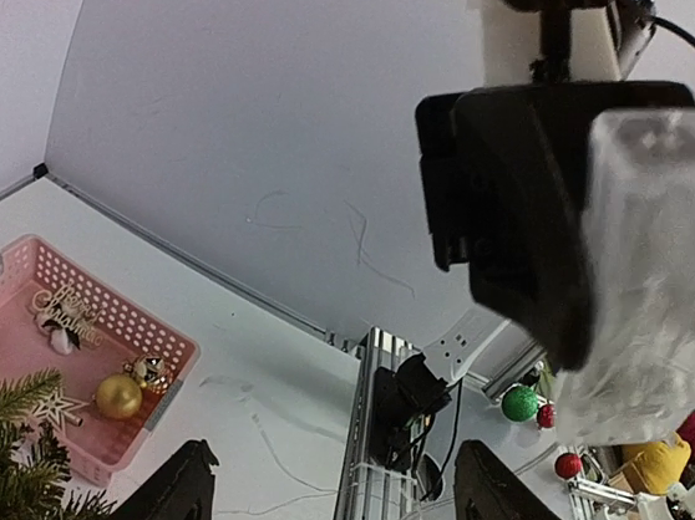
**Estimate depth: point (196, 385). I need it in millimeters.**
544 millimeters

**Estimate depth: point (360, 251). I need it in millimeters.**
726 millimeters

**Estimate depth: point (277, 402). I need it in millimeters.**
595 millimeters

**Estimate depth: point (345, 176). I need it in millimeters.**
658 millimeters

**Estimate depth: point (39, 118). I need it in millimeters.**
600 millimeters

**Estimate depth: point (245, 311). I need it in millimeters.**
708 millimeters

